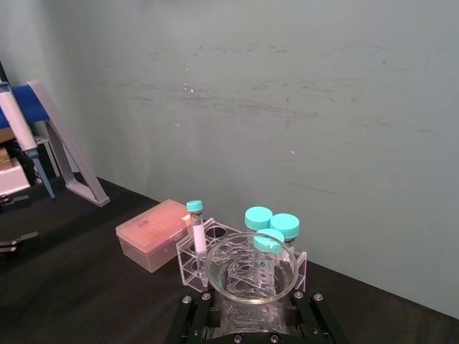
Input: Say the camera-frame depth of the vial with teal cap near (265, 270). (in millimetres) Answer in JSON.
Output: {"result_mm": 133}
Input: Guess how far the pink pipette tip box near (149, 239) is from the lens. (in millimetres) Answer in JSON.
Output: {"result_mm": 426}
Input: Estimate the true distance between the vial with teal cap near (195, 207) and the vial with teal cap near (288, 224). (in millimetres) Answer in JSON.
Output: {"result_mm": 125}
